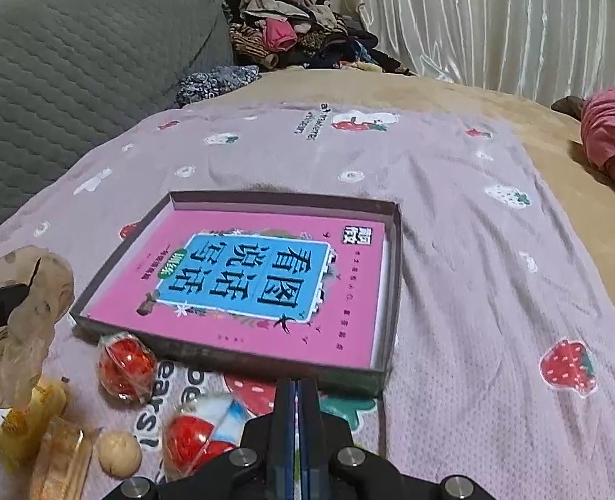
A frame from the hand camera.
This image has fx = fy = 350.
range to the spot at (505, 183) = 486 mm
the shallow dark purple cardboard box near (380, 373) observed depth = 223 mm
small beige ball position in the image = (120, 451)
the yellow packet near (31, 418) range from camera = 187 mm
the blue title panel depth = 340 mm
